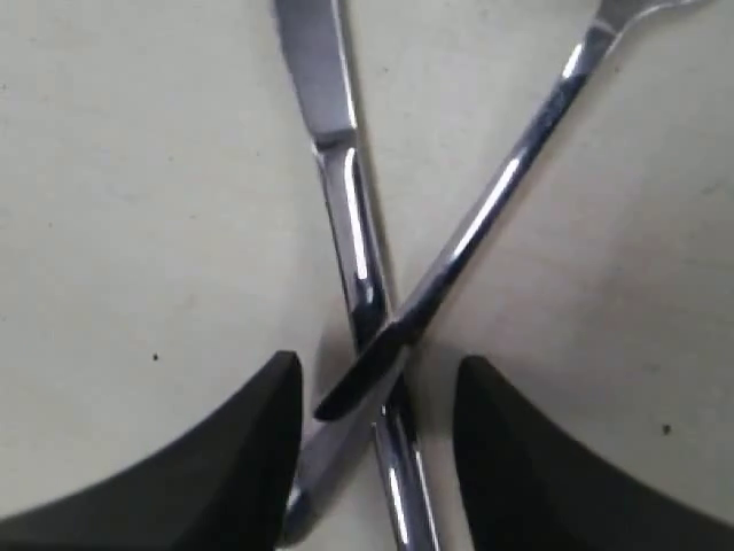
Of the point at (119, 344) and the point at (555, 249), the more remote from the camera is the point at (119, 344).
Between the point at (477, 23) and the point at (260, 165), the distance is 5.3 cm.
The z-distance from the camera to the point at (477, 23) is 10.6 cm.
Measured from the camera, the farther of the point at (358, 233) and the point at (34, 258) is the point at (34, 258).
Between the point at (617, 20) and the point at (260, 165), the object deeper in the scene is the point at (260, 165).
The distance from the point at (119, 344) to the point at (34, 258) is 3.2 cm.
Going straight from the point at (617, 20) to the point at (555, 249) covers 4.2 cm.
